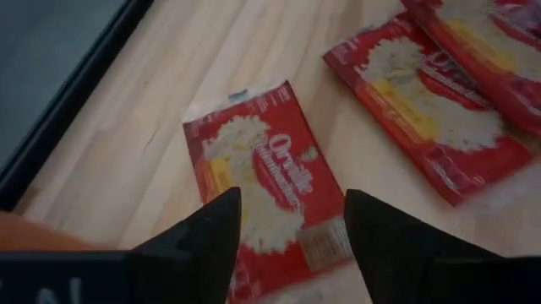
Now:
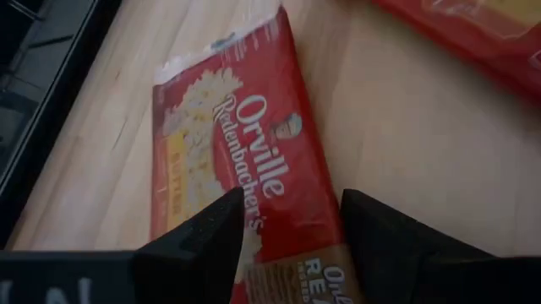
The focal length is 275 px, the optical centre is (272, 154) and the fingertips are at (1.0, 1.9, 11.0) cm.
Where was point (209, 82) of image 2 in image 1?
[240, 123]
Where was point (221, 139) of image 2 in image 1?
[260, 161]
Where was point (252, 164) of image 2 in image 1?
[287, 176]
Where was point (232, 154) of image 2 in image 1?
[271, 170]
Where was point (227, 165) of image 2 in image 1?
[268, 177]
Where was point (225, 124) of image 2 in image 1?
[261, 152]
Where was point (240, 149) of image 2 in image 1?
[276, 167]
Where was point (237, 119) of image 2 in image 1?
[270, 149]
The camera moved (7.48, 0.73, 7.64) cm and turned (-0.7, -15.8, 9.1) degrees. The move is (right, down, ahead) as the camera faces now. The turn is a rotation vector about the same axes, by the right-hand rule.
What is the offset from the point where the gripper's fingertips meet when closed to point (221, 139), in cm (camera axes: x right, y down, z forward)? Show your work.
In image 1: (260, 161)
Lens distortion: small
Without the rotation = (260, 161) rotated by (0.7, 15.8, -9.1) degrees = (338, 153)
Disparity in x = 338 - 221 = 117 px
Pixels from centre = 338 - 272 = 66 px
Depth = (focal length * move right - pixels from centre * move ahead) / disparity = (275 * 7.48 - 66 * 7.64) / 117 = (2057 - 504.24) / 117 = 1552.76 / 117 = 13.3 cm
Right of the camera = (x - centre x) * depth / focal length = (221 - 272) * 13.3 / 275 = -2.5 cm
Down from the camera = (y - centre y) * depth / focal length = (139 - 154) * 13.3 / 275 = -0.7 cm
Offset = (right, down, depth) - fingertips = (-2.5, -0.7, 13.3) - (1.0, 1.9, 11.0) = (-3.5, -2.6, 2.3) cm
Between the fingers? no
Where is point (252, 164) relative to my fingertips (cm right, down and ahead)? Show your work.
In image 1: (287, 176)
Lens distortion: small
Without the rotation = (287, 176) rotated by (0.7, 15.8, -9.1) degrees = (369, 165)
Disparity in x = 369 - 252 = 117 px
Pixels from centre = 369 - 272 = 97 px
Depth = (focal length * move right - pixels from centre * move ahead) / disparity = (275 * 7.48 - 97 * 7.64) / 117 = (2057 - 741.08) / 117 = 1315.92 / 117 = 11.2 cm
Right of the camera = (x - centre x) * depth / focal length = (252 - 272) * 11.2 / 275 = -0.8 cm
Down from the camera = (y - centre y) * depth / focal length = (164 - 154) * 11.2 / 275 = 0.4 cm
Offset = (right, down, depth) - fingertips = (-0.8, 0.4, 11.2) - (1.0, 1.9, 11.0) = (-1.8, -1.5, 0.2) cm
Between the fingers? maybe
